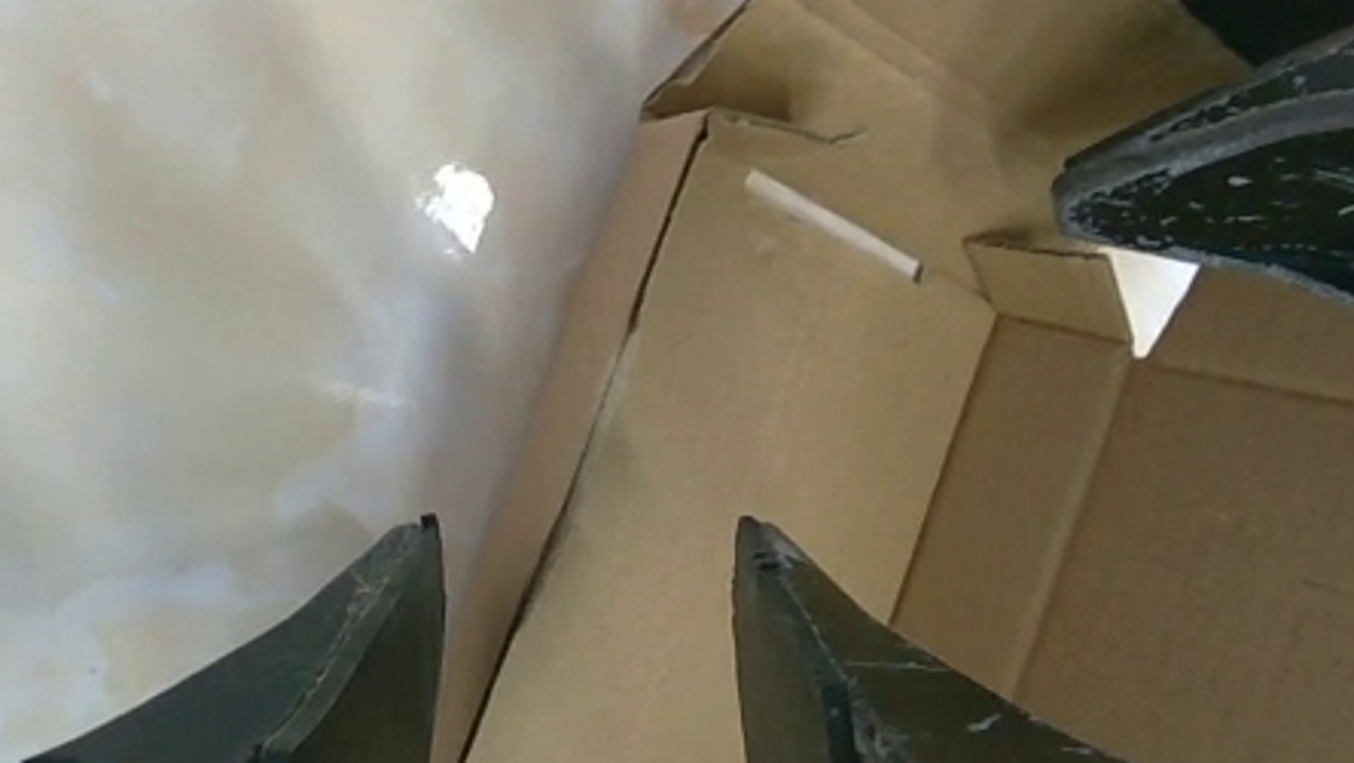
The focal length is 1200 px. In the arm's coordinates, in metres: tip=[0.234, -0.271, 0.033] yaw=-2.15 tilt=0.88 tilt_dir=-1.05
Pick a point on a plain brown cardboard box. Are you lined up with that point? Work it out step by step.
Plain brown cardboard box: pixel (1236, 553)
Where the gripper would land if it went straight down: (518, 525)
Offset right in the picture ≈ 0.088 m
Offset up in the picture ≈ -0.005 m
Picture right, in the arm's axes = (cos(yaw), sin(yaw)) = (cos(-2.15), sin(-2.15)) = (-0.547, -0.837)
Picture up, in the arm's axes = (-sin(yaw), cos(yaw)) = (0.837, -0.547)
Move = offset right · picture right + offset up · picture up = 0.088 · (-0.547, -0.837) + (-0.005) · (0.837, -0.547) = (-0.052, -0.071) m
Goal = tip + move = (0.234, -0.271) + (-0.052, -0.071) = (0.182, -0.342) m
Length of the move = √((-0.052)² + (-0.071)²) = 0.088 m
Lined up (within 0.02 m)? 0.088 ≥ 0.02, so no
